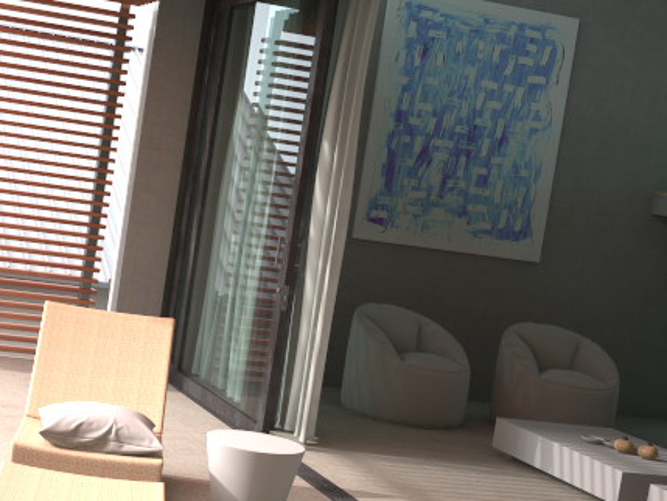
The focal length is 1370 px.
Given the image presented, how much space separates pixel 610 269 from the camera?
12188 millimetres

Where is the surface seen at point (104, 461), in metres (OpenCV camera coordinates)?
(-1.04, 0.96, 6.17)

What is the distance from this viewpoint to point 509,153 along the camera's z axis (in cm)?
1167

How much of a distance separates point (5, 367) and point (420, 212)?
12.1ft

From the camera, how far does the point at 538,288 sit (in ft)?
39.2

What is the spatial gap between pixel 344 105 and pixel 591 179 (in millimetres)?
3972

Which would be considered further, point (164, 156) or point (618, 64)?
point (618, 64)

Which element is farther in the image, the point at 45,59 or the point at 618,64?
the point at 618,64

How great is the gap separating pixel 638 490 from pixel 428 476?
119 centimetres

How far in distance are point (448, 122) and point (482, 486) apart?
3981 millimetres

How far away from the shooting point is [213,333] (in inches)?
374

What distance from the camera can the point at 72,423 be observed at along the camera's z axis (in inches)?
245

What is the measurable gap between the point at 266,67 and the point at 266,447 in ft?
11.4

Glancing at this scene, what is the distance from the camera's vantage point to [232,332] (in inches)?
361

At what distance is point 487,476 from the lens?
28.2ft

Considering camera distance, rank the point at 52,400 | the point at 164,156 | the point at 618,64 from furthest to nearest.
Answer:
the point at 618,64, the point at 164,156, the point at 52,400

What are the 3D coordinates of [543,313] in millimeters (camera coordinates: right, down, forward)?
(1763, 538, 11984)

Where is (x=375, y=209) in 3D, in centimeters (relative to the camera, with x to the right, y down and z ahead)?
(33, -33, 1126)

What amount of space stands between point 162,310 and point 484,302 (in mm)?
2798

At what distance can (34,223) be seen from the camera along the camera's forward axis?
14.0 m

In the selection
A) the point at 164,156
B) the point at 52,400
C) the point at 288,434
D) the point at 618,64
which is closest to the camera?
the point at 52,400

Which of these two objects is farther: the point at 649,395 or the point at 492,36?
the point at 649,395

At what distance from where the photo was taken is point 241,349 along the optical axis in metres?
8.96
